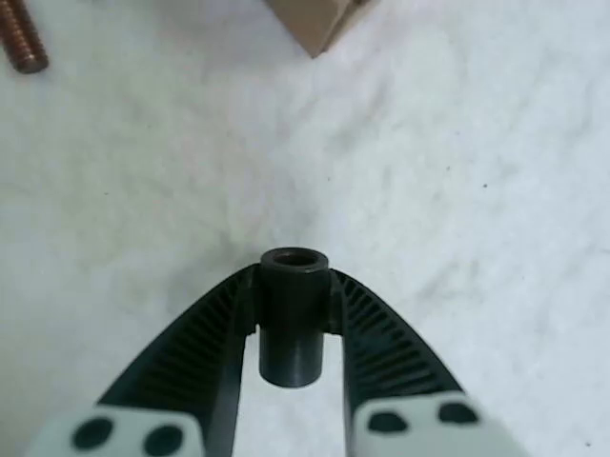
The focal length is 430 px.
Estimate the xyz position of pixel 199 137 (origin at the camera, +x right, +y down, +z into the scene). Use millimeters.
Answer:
(-31, -26, 136)

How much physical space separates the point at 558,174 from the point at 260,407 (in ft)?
0.418

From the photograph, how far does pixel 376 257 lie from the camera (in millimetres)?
145

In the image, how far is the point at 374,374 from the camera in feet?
0.286

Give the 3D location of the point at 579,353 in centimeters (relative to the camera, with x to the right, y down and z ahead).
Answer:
(10.0, 4.7, 15.5)

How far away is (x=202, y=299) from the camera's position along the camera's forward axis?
112 mm

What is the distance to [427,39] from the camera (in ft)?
0.456

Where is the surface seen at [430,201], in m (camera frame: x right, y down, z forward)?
(0.043, -0.007, 0.144)

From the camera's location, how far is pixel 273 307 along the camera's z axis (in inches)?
4.64

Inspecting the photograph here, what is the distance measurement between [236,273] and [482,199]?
85 millimetres

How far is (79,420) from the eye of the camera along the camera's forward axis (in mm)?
73

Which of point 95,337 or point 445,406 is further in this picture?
point 95,337

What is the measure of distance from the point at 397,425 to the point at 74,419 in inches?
2.14

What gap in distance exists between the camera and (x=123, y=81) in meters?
0.132

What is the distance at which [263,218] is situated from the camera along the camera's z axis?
0.459ft

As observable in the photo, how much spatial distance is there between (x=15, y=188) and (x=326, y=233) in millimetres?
97

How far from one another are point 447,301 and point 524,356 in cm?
3.5

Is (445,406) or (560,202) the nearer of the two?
(445,406)

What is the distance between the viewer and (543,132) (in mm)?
145

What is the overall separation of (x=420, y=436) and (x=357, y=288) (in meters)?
0.049

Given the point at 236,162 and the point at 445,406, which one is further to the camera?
the point at 236,162
